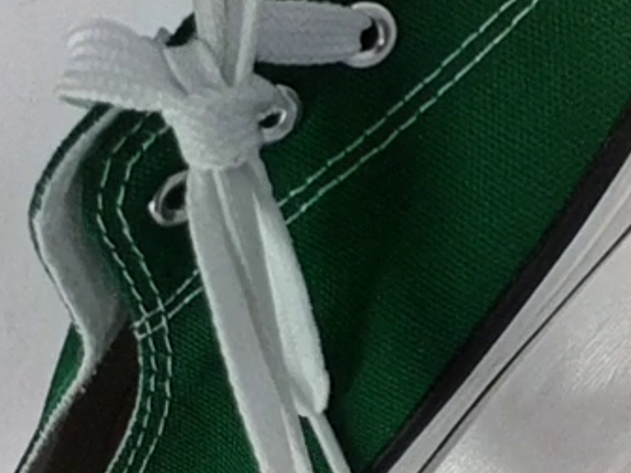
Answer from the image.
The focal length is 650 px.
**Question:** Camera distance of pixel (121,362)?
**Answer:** 4.0 inches.

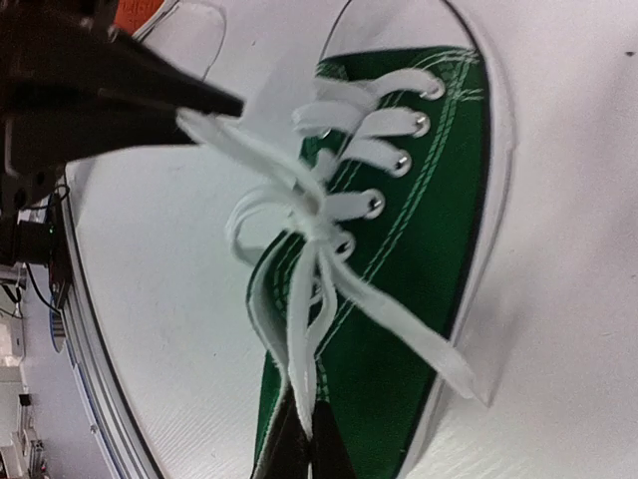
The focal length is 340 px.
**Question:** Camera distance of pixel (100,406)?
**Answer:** 11.5 inches.

